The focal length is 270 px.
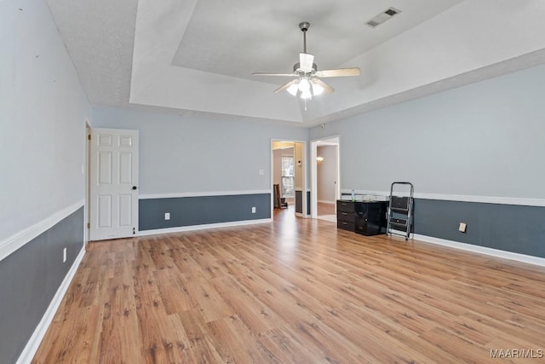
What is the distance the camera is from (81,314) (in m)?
2.25

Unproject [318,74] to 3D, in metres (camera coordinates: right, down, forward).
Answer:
(0.60, -1.39, 3.54)

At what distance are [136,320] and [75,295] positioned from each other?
3.15 ft

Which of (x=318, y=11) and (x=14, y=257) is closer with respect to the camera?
(x=14, y=257)

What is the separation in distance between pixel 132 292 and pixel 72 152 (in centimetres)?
178

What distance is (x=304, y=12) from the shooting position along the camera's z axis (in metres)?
3.28

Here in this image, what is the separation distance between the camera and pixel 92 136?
15.9 ft

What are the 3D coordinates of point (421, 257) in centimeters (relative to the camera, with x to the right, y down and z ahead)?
(207, 104, 379)

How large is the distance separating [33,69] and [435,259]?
180 inches

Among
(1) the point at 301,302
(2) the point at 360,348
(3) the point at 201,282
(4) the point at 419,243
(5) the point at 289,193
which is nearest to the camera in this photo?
(2) the point at 360,348

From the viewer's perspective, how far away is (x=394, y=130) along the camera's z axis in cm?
518

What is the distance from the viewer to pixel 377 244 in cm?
453

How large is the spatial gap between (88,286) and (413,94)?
521 cm

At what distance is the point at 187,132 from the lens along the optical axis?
5.88 m

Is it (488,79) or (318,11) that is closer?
(318,11)

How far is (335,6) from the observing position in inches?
125

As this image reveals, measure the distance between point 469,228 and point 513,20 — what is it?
271cm

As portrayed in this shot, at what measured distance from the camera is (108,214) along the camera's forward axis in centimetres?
499

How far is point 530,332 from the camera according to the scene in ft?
6.42

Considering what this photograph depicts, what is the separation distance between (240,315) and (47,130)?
6.95 feet

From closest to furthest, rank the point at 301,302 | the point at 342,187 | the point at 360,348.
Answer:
the point at 360,348, the point at 301,302, the point at 342,187

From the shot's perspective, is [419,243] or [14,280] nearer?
[14,280]

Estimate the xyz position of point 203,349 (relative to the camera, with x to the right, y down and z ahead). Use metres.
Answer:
(-0.45, 1.09, 1.79)
